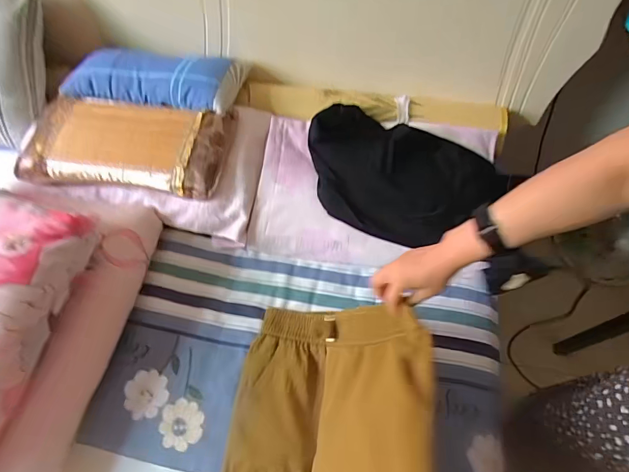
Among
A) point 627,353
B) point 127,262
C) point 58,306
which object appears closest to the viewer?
point 58,306

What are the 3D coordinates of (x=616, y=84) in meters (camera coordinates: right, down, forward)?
(0.740, -0.371, 0.925)

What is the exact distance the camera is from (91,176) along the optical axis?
759 mm

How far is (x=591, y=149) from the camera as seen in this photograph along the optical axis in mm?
370

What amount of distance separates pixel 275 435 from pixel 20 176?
72.2 cm

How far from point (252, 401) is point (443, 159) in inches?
23.08

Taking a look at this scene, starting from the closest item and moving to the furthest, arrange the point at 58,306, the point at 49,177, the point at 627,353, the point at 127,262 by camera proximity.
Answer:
the point at 58,306 < the point at 127,262 < the point at 49,177 < the point at 627,353

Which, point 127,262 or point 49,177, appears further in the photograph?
point 49,177

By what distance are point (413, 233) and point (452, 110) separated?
0.365 metres

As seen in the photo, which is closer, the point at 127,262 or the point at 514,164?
the point at 127,262

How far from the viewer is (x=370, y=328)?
568 mm

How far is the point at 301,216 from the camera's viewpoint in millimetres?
743

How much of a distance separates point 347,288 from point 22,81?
84.8cm

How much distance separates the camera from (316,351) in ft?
2.158

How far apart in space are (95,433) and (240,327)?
0.279 m

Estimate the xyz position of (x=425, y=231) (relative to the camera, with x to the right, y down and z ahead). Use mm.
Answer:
(210, -9, 717)

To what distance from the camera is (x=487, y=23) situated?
752mm

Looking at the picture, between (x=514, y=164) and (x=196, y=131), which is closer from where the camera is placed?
(x=196, y=131)

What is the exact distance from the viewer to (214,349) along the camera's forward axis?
67.2cm

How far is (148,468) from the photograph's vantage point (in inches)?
23.13

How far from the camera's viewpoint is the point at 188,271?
74.9cm

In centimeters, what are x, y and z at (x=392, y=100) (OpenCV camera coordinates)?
(17.9, -31.1, 86.5)

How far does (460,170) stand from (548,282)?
77.8 centimetres
